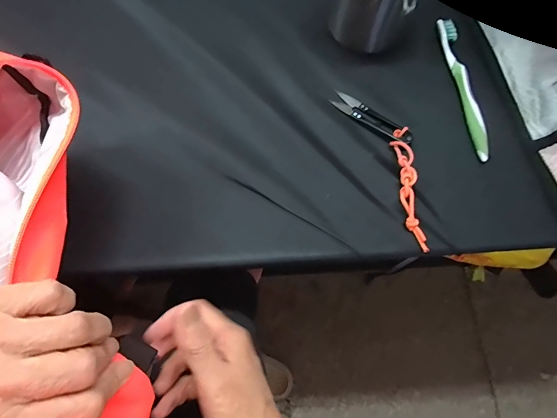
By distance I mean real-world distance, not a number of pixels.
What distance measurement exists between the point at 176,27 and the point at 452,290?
98.8 centimetres

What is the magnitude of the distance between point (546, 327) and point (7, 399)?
1256mm

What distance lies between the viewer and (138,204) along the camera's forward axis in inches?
14.59

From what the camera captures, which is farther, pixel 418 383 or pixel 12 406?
pixel 418 383

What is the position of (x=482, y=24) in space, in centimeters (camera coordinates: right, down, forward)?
(24.5, -22.2, 42.1)

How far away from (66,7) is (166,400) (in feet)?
1.959

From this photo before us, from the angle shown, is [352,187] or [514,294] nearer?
[352,187]

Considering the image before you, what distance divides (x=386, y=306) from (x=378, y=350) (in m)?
0.126

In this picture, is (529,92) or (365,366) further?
(365,366)

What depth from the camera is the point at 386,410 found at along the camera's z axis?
0.980 m

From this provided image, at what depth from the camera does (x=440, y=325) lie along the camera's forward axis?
3.378ft

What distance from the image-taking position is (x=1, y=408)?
0.547ft

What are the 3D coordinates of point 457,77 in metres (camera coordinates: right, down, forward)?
(0.203, -0.150, 0.398)

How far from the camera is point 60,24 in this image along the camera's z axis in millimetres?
559

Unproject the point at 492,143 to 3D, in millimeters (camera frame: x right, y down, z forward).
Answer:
(226, -69, 370)

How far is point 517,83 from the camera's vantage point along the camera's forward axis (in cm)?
39.2

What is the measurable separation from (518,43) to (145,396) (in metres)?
0.506

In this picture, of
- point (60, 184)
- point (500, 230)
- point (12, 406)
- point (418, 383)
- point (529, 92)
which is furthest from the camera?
point (418, 383)

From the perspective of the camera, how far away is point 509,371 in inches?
39.46

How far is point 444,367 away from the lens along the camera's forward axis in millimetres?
999

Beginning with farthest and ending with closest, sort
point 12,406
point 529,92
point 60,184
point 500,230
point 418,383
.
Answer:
point 418,383 > point 529,92 > point 500,230 > point 60,184 > point 12,406

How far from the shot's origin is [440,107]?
1.309 feet

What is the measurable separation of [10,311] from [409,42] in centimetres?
46.2
